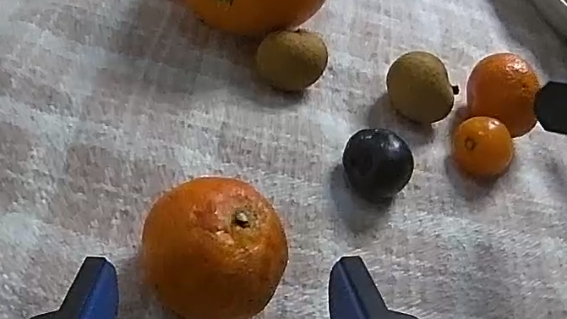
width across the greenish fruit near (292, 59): 2.8 centimetres
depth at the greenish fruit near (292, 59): 19.2 centimetres
